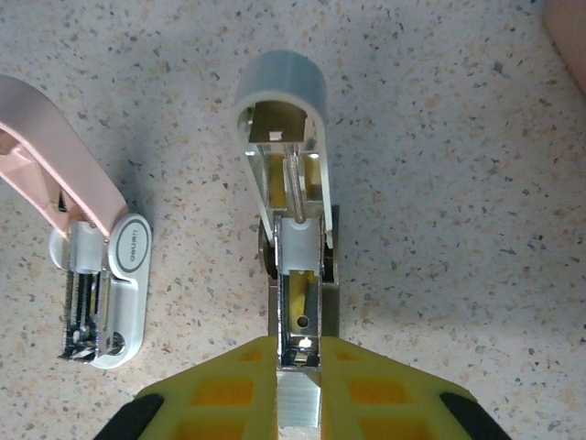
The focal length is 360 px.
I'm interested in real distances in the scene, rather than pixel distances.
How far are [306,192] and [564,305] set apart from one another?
0.106 m

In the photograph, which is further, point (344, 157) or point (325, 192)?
point (344, 157)

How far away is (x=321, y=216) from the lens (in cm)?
11.6

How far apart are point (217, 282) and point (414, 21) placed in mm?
129

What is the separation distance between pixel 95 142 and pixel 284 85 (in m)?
0.119

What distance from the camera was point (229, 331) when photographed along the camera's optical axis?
149 mm

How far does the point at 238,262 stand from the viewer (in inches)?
5.82

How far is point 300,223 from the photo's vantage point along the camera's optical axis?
119 millimetres

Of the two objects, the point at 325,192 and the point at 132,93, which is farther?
the point at 132,93

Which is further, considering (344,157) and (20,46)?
(20,46)

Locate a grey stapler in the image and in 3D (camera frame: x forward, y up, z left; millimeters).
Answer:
(293, 183), at (102, 11, 0)

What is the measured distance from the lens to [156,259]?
153 mm

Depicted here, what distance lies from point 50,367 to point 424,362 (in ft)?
0.535

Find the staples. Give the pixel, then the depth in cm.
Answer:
[298, 407], 11.8 cm

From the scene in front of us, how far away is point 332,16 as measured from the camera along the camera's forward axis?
0.142 m

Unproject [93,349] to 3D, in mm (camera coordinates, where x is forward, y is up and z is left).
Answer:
(134, -48, 76)

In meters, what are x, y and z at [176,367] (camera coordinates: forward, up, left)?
(0.152, -0.061, 0.050)

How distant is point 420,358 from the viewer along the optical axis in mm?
137

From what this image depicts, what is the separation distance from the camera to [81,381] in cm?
15.9
